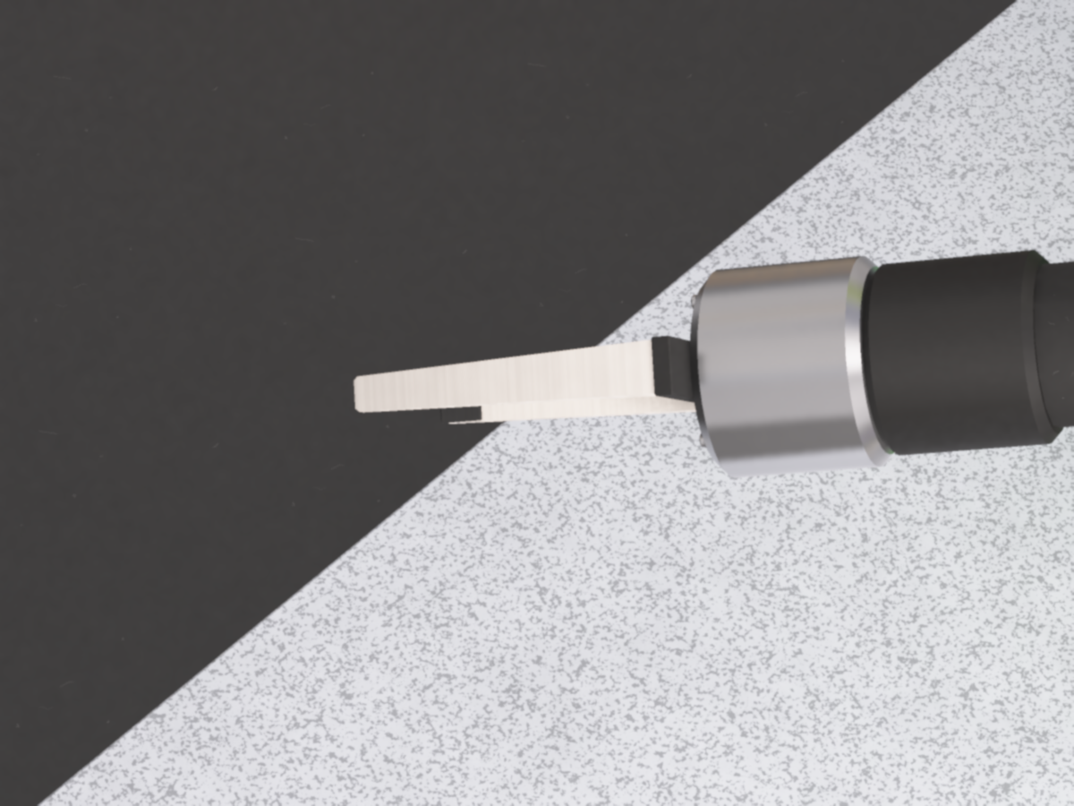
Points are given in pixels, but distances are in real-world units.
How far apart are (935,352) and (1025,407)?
3.2 centimetres

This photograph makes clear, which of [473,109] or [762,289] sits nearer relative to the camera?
[762,289]

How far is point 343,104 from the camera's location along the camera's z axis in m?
2.801

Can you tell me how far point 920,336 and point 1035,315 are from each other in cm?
3.5

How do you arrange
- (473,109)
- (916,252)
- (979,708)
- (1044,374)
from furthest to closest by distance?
(473,109) → (916,252) → (979,708) → (1044,374)

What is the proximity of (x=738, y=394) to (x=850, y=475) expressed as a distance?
19.63 inches

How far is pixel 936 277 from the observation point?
110.8 centimetres

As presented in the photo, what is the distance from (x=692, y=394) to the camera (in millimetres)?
1122

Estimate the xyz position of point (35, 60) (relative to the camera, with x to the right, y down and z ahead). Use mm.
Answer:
(-390, -266, 2828)

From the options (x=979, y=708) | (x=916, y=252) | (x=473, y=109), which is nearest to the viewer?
(x=979, y=708)

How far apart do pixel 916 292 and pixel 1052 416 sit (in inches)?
2.19

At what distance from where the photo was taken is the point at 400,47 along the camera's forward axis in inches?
112.04

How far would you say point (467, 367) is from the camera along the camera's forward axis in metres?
1.131

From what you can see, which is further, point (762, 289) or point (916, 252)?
point (916, 252)

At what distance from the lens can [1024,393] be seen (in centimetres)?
109.2

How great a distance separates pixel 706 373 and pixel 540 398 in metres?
0.052

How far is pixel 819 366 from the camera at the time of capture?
3.627 ft

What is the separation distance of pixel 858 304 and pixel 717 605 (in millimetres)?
461

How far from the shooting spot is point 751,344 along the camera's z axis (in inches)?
43.82

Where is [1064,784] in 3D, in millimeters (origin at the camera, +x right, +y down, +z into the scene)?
(217, 157, 1496)

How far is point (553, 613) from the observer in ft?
5.087

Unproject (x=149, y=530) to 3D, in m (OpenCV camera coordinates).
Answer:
(-0.268, 0.088, 2.510)
